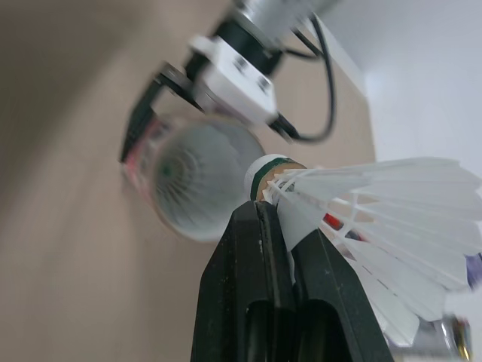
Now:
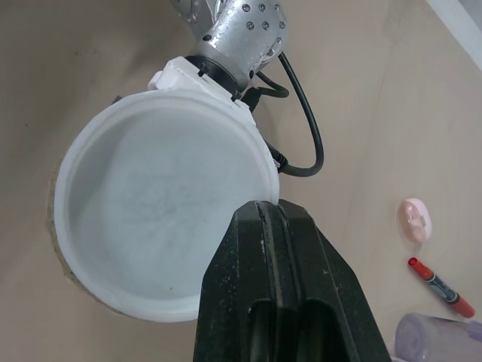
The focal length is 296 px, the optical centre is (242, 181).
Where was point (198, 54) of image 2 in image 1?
moved
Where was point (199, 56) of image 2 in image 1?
moved
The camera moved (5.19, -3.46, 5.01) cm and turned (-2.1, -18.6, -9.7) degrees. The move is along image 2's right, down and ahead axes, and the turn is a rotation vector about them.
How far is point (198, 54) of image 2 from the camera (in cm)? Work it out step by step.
Match in image 1: it moved, so can't triangulate
Estimated depth ≈ 18.6 cm
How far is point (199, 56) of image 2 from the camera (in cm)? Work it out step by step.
Match in image 1: it moved, so can't triangulate
Estimated depth ≈ 18.4 cm
